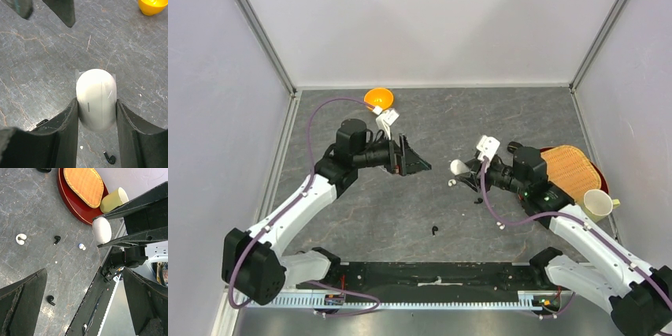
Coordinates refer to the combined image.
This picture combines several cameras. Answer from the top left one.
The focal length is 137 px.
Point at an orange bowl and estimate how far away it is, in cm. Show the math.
Position in the image: (152, 6)
Endpoints: (139, 7), (164, 7)
Size in the image = 164 − 139 = 25 px
Real size ≈ 8.5 cm
Distance = focal length × real size ÷ size in the image = 137 × 8.5 ÷ 25 = 46.6 cm
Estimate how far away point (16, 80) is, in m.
0.373
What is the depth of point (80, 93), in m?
0.127
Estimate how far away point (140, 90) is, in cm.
38.5
